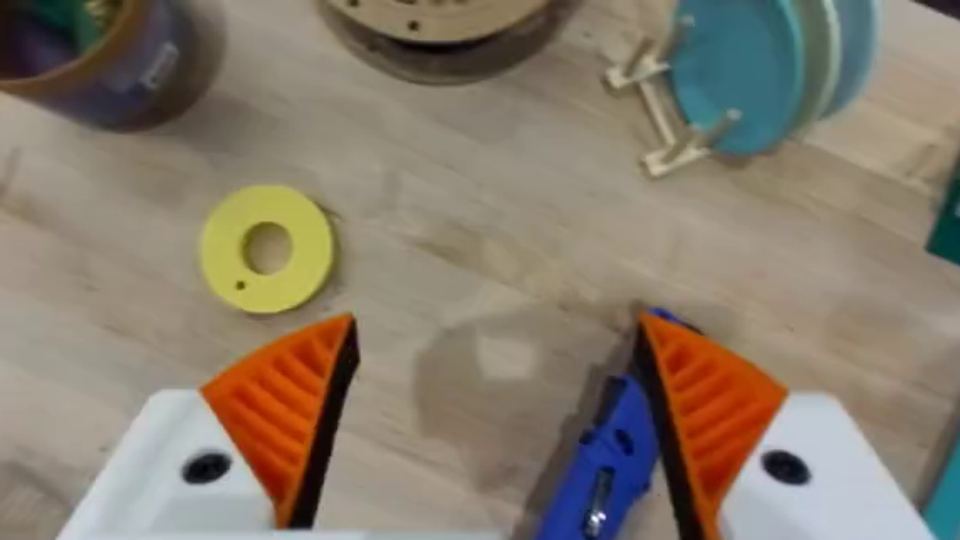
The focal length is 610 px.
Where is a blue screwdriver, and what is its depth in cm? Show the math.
Position in the image: (608, 477)
Opposite edges: (563, 479), (628, 510)
Size in the image = √((628 − 563)² + (510 − 479)²) = 72 px
Physical size ≈ 4.5 cm
Distance from the camera = focal length × physical size ÷ size in the image = 610 × 4.5 ÷ 72 = 38.1 cm
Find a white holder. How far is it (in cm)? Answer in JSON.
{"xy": [690, 141], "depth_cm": 40.9}
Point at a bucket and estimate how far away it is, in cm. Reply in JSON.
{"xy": [104, 86], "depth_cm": 37.0}
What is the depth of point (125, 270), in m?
0.431
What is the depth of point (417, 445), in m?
0.429
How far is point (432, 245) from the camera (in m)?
0.439
